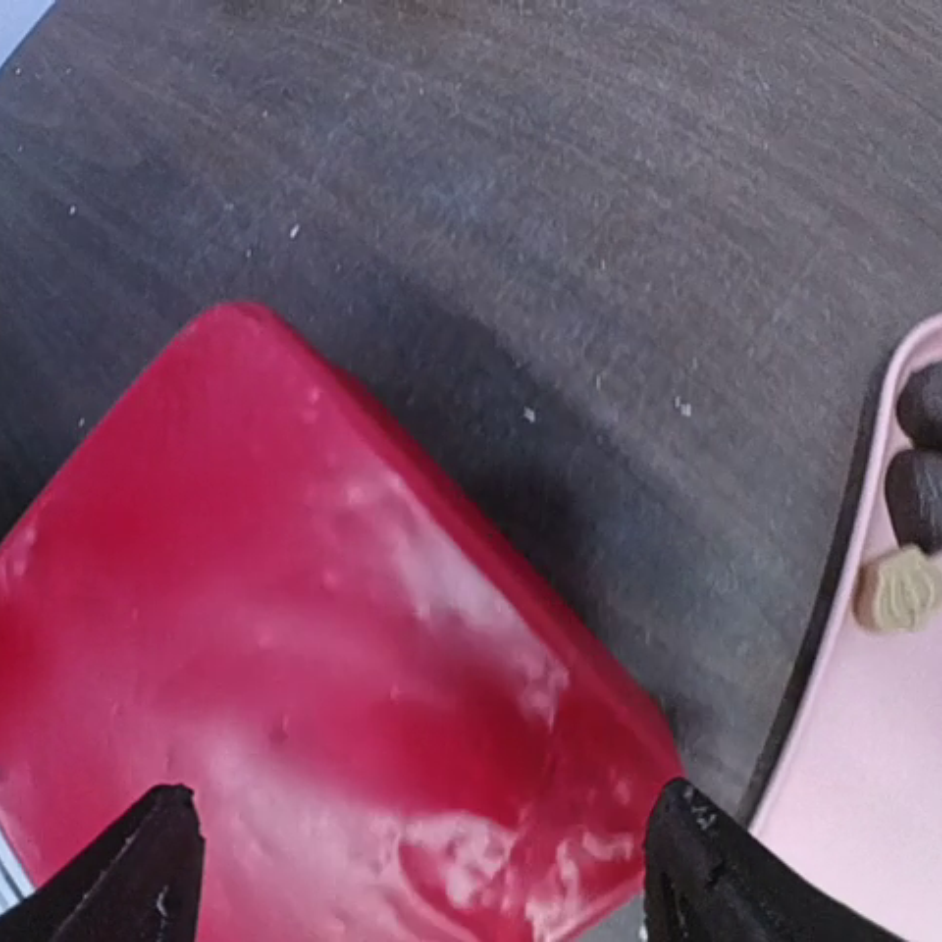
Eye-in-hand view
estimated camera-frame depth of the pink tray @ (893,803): 14.5 cm
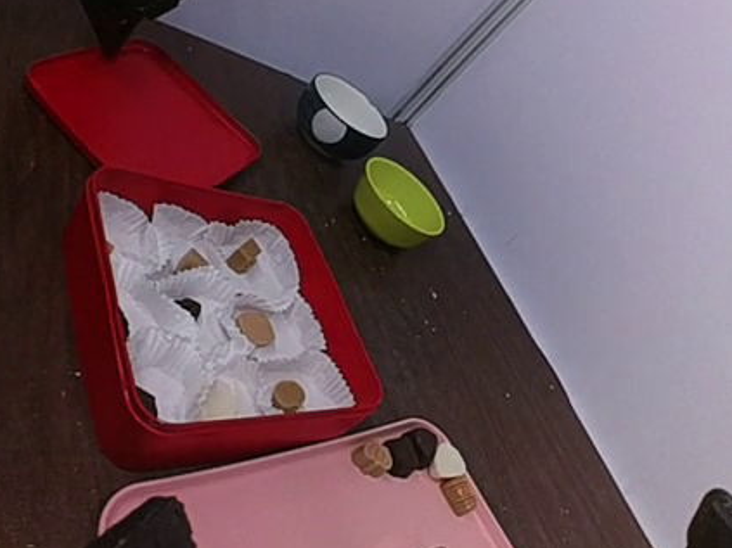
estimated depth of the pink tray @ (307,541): 32.4 cm
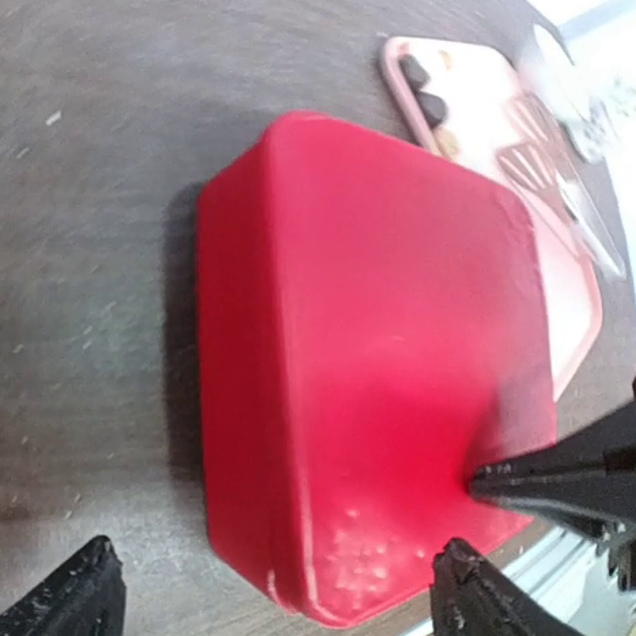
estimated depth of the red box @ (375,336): 15.5 cm
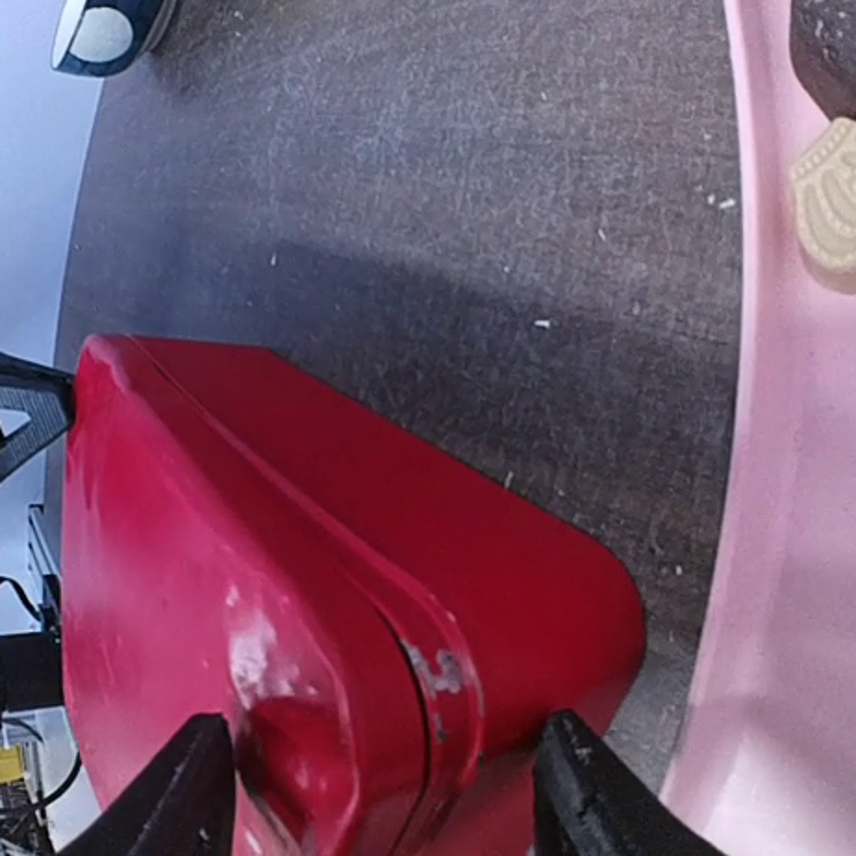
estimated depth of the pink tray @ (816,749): 8.1 cm
